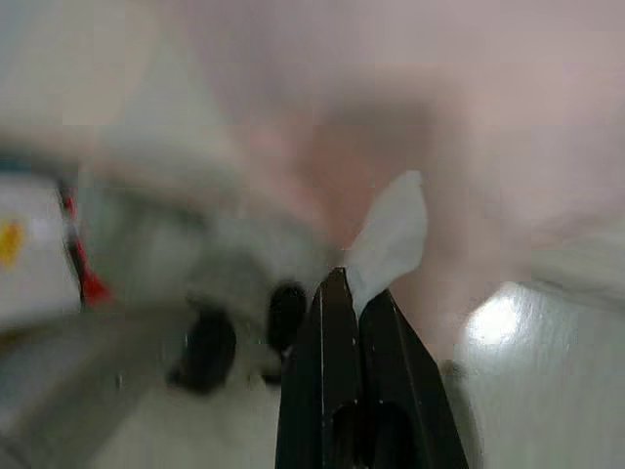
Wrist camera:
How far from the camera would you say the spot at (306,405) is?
~2.4 inches
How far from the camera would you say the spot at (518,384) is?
~23.4 inches
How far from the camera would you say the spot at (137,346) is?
~11.9 inches
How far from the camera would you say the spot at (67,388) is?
~8.7 inches
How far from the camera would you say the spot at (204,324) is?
~14.2 inches
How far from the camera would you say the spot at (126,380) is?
~10.6 inches
